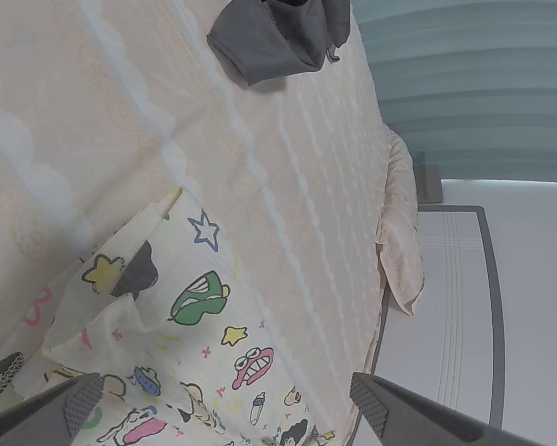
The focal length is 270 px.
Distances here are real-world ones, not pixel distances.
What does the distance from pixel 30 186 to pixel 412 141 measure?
1.753 metres

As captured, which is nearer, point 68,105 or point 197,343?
point 68,105

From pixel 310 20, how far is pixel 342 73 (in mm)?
373

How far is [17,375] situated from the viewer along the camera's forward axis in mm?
67

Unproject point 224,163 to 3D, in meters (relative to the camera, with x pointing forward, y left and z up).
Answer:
(0.199, 0.040, 0.045)

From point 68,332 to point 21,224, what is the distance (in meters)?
0.051

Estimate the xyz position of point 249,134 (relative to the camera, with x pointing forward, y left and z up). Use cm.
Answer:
(22.8, 2.3, 7.8)

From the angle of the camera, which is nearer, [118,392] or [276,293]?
[118,392]

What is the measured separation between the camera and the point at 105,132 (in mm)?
116

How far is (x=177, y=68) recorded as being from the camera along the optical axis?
0.519 feet

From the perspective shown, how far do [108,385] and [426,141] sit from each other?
176.2 centimetres

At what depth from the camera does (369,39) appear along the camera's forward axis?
1.174 metres

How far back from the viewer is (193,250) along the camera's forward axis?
0.147 m

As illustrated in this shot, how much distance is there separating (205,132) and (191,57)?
0.057 meters

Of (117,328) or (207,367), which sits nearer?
(117,328)

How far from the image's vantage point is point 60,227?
9.4cm

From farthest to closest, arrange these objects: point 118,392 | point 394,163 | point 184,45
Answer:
point 394,163
point 184,45
point 118,392

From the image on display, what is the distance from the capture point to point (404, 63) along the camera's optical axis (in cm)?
119.6

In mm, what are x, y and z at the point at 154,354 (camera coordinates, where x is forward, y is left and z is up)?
(128, 68, -74)

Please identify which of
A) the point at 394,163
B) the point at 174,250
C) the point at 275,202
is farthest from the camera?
the point at 394,163

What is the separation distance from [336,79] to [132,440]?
1.940 ft

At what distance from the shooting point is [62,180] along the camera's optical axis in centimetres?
9.6

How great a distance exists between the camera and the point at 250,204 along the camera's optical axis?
0.227 metres
